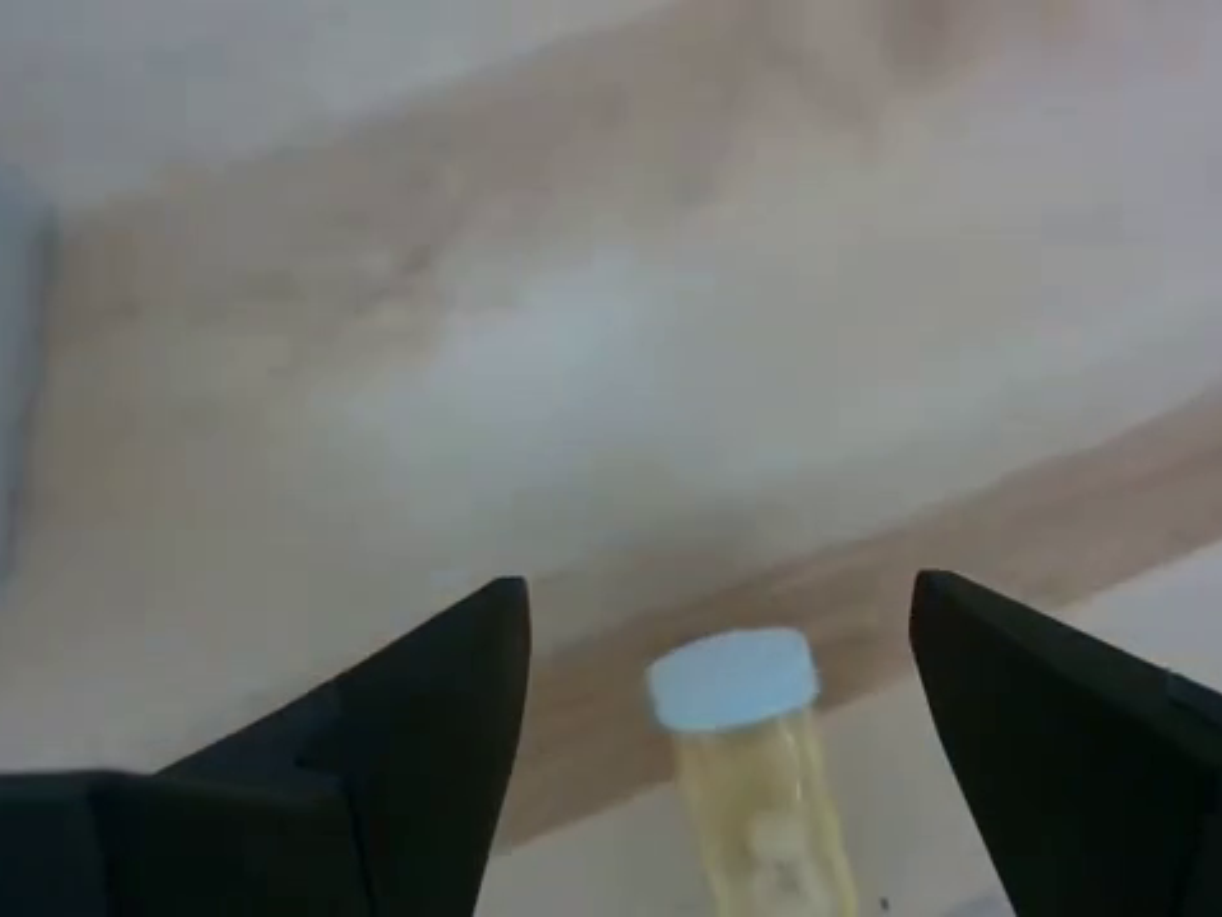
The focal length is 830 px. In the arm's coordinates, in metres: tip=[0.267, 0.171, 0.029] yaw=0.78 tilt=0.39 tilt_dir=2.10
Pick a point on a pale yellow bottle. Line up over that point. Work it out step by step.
Pale yellow bottle: at (742, 739)
Spot straight below the gripper: (674, 577)
Error right in the image ~ 0.009 m
Error up in the image ~ -0.024 m
Image right, in the arm's axes = (cos(yaw), sin(yaw)) = (cos(0.78), sin(0.78)) = (0.711, 0.703)
Image up, in the arm's axes = (-sin(yaw), cos(yaw)) = (-0.703, 0.711)
Move = error right * image right + error up * image up = 0.009 * (0.711, 0.703) + (-0.024) * (-0.703, 0.711) = (0.023, -0.011) m
Target = tip + move = (0.267, 0.171) + (0.023, -0.011) = (0.290, 0.160) m
Distance to move = sqrt(0.023**2 + (-0.011)**2) = 0.025 m
Lined up before the move (within 0.02 m)? 0.025 >= 0.02, so no
